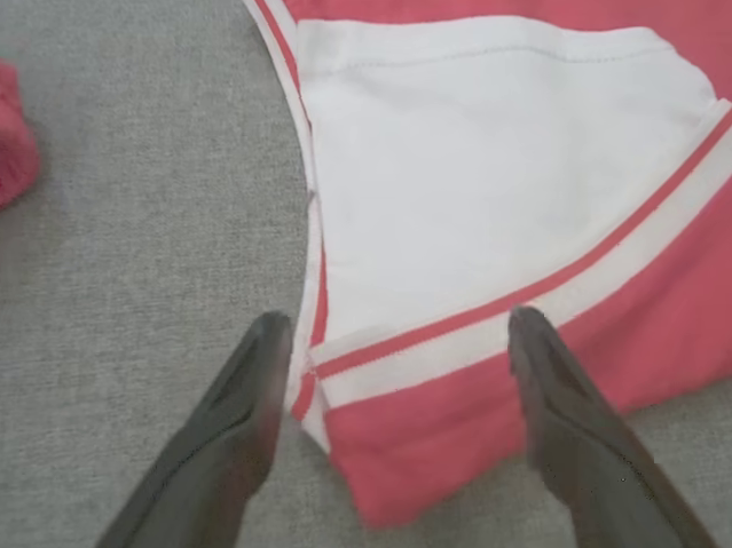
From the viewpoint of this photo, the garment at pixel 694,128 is seven inches away.
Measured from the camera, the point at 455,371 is five inches away.
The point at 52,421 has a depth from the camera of six inches.
